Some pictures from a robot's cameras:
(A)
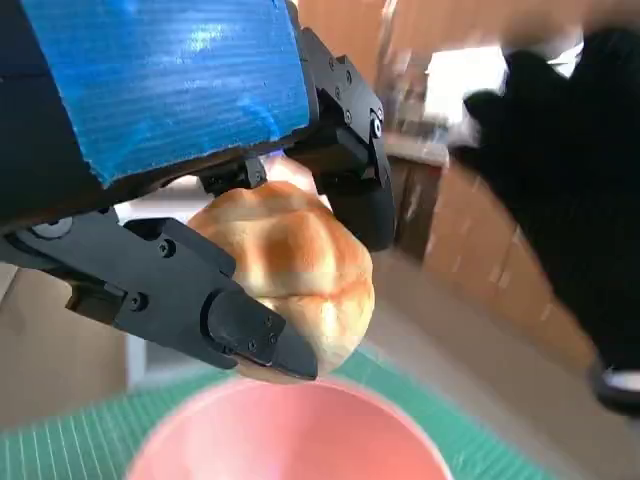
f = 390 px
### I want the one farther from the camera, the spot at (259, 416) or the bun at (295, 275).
The spot at (259, 416).

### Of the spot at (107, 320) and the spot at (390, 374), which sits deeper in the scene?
The spot at (390, 374).

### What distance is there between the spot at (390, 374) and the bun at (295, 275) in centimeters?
~41.4 centimetres.

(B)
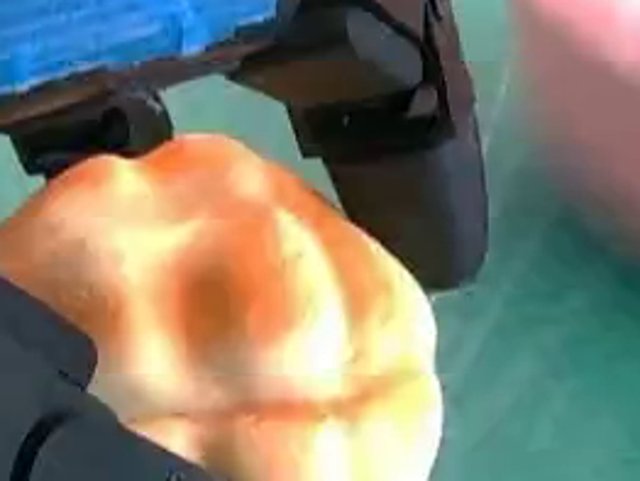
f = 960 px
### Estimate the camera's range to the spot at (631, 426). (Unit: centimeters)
~27.4 centimetres.

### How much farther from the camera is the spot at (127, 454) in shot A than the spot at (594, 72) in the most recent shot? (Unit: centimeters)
7.1 centimetres.

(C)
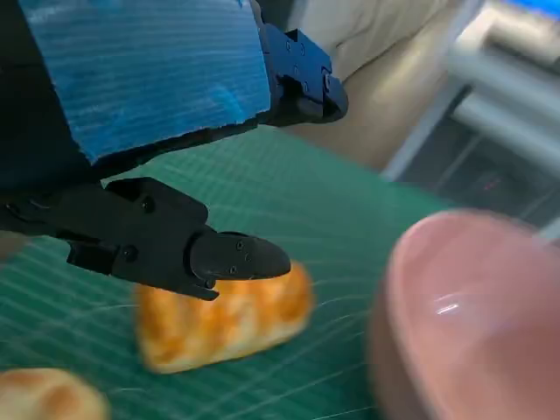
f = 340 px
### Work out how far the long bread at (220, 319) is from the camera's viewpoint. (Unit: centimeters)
~19.9 centimetres.

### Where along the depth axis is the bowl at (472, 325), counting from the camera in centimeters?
~28.2 centimetres.

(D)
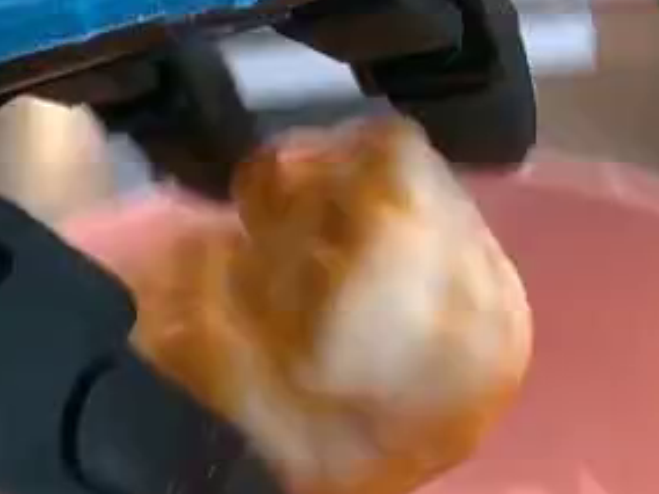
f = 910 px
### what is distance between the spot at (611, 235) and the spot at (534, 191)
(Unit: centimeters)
~2.4 centimetres.

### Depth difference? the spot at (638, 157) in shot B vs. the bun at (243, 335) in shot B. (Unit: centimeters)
~15.7 centimetres.

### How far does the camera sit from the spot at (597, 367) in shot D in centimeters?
~25.4 centimetres.

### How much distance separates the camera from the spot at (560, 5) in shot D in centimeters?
~97.1 centimetres.

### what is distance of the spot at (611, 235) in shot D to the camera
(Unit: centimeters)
~25.2 centimetres.

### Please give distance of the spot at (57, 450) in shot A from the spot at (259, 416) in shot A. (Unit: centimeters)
~18.3 centimetres.

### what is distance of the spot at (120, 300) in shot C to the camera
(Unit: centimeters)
~23.0 centimetres.

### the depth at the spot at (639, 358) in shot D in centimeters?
~24.6 centimetres.

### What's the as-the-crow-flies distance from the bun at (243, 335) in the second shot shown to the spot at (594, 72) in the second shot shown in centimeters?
~18.2 centimetres.

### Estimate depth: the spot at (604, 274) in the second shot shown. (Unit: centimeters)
~32.2 centimetres.

